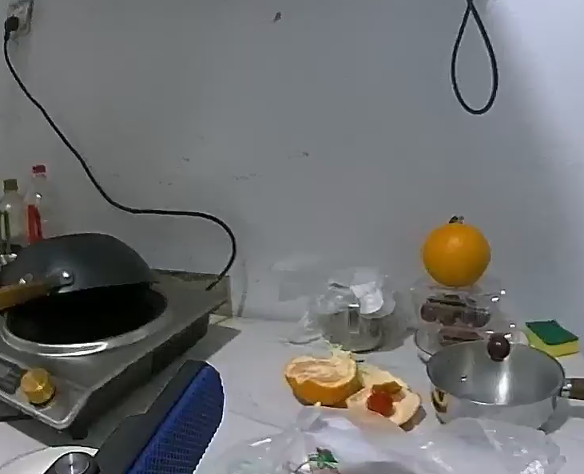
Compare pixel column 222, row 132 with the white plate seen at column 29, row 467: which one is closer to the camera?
white plate seen at column 29, row 467
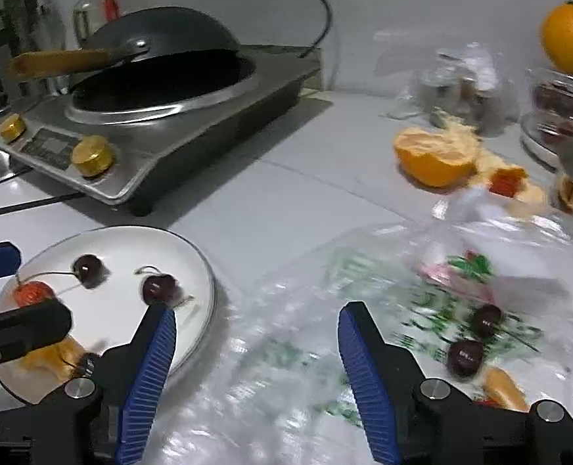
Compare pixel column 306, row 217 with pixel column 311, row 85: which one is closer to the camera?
pixel column 306, row 217
